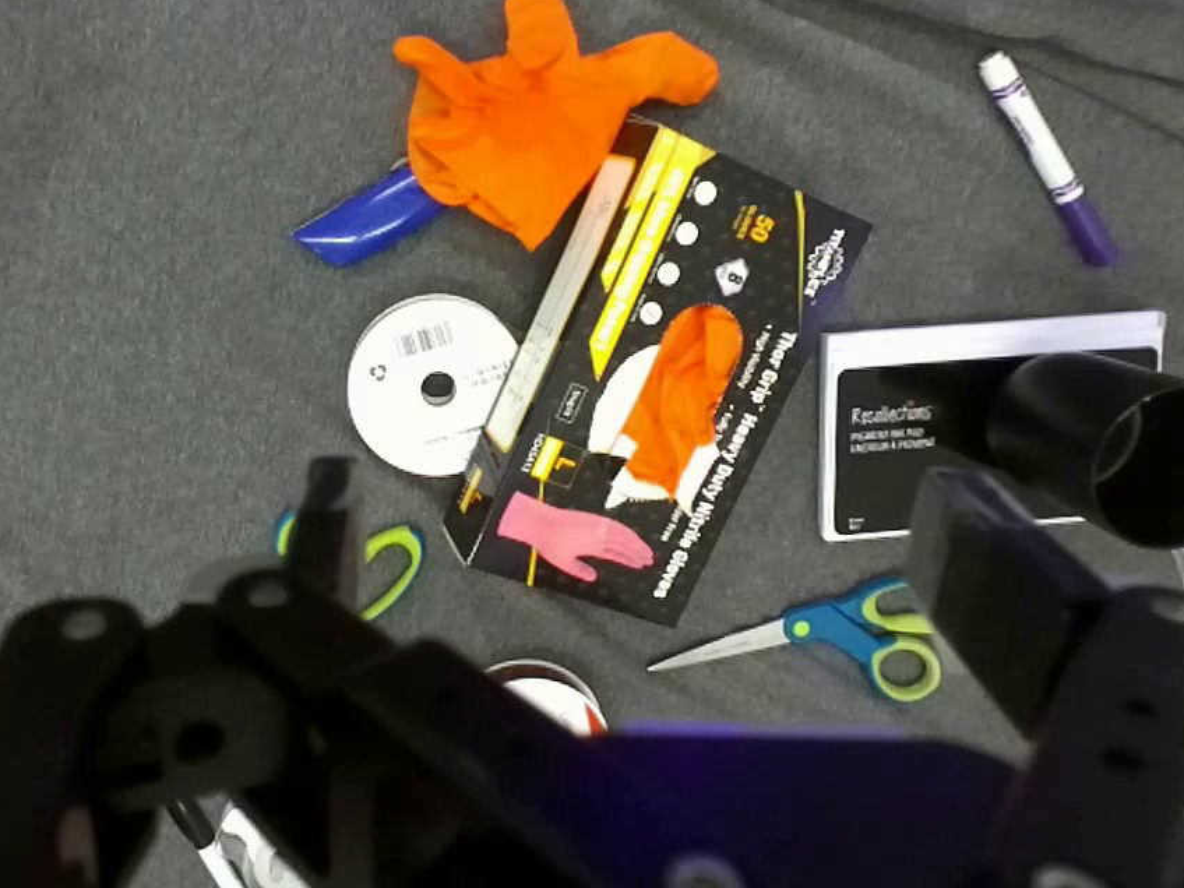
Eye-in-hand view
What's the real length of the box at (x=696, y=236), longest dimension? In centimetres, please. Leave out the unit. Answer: 24.2
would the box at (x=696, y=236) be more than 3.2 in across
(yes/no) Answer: Yes.
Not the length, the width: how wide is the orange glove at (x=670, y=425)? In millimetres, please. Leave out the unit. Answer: 40
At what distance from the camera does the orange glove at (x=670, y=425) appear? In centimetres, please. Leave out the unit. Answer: 53.0
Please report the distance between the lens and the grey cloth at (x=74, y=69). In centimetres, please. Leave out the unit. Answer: 54.0
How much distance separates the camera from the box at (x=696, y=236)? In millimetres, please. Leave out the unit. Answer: 506
